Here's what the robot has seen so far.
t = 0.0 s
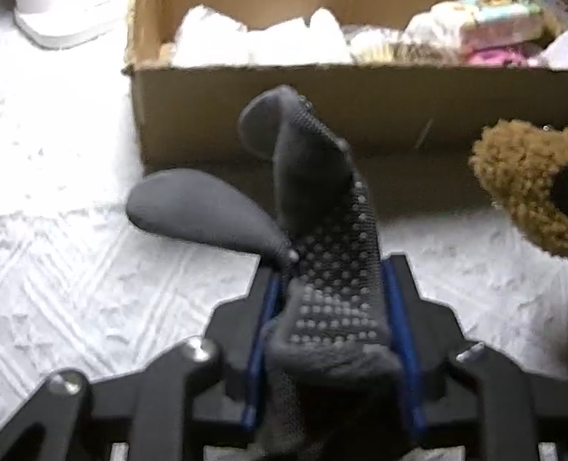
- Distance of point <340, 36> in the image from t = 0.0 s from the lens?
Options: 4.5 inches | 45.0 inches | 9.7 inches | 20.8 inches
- 9.7 inches
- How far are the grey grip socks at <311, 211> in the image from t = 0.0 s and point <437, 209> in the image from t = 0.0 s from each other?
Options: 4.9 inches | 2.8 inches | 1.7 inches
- 4.9 inches
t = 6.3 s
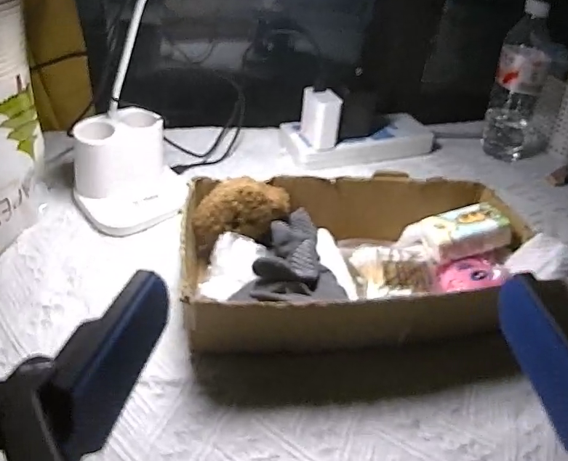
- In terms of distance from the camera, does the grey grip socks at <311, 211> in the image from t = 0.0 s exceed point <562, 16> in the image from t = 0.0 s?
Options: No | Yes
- No
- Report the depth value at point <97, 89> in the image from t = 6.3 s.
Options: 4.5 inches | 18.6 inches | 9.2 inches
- 18.6 inches
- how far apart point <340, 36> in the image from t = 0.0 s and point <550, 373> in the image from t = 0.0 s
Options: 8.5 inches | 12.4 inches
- 8.5 inches
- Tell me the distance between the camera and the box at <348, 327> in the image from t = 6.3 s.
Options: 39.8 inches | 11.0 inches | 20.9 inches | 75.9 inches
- 11.0 inches
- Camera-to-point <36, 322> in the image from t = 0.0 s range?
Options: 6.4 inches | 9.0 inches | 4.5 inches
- 6.4 inches
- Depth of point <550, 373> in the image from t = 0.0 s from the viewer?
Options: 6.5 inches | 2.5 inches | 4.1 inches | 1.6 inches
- 6.5 inches
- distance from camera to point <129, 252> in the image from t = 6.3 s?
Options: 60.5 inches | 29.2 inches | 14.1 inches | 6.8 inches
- 14.1 inches
